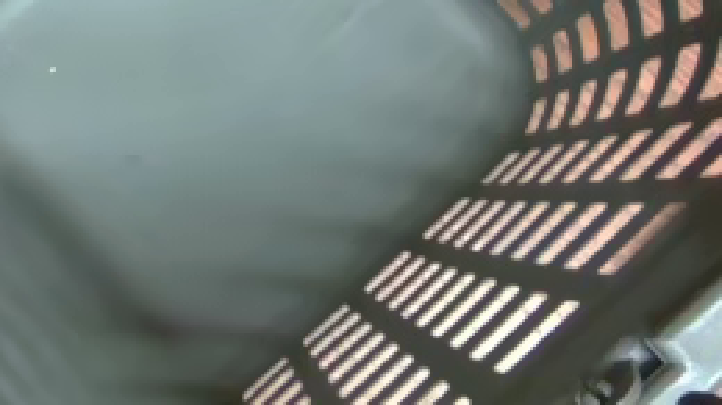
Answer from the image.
Q: Depth of the point at (x=273, y=298) from the viewer?
A: 17.3 inches
Q: How far is the point at (x=192, y=214) from me, looking through this camera?
A: 17.1 inches
Q: Estimate how far from the lens the point at (x=73, y=323) is.
A: 16.7 inches
Q: Give me the depth of the point at (x=198, y=214).
A: 17.1 inches
Q: Estimate the distance from the camera to the point at (x=9, y=23).
A: 16.6 inches
Q: what is distance of the point at (x=198, y=156) to the camera
A: 17.2 inches
Q: Where along the depth axis is the point at (x=140, y=56), counting from the camera?
A: 17.1 inches
